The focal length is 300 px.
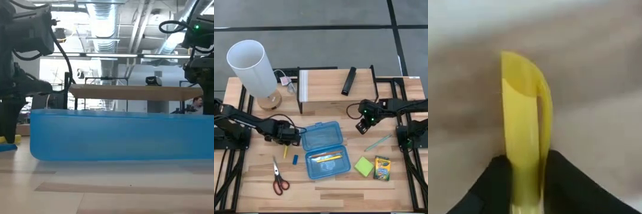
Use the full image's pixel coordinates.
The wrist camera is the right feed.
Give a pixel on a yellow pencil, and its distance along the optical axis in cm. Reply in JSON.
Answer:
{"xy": [525, 121], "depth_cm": 10.3}

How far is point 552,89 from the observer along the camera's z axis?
114 mm

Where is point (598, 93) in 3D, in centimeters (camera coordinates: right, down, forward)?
(2.4, -0.5, 12.0)

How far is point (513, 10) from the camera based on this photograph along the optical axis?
106 mm

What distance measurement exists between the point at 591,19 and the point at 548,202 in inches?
2.64

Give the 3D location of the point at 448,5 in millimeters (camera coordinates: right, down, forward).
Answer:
(-30, -35, 100)

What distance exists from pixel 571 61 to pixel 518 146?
38mm

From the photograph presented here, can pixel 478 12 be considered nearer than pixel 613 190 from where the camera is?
Yes

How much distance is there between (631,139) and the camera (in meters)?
0.127

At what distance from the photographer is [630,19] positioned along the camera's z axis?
11.8cm

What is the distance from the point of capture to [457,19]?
101 millimetres

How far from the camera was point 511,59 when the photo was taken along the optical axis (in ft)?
0.351

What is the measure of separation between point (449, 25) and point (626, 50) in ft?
0.219

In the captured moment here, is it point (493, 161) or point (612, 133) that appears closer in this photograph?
point (493, 161)

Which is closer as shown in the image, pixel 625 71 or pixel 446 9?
pixel 446 9

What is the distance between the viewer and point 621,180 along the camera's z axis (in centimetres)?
12.9

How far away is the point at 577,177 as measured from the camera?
0.085m

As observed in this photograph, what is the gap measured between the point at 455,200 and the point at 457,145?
0.074 ft
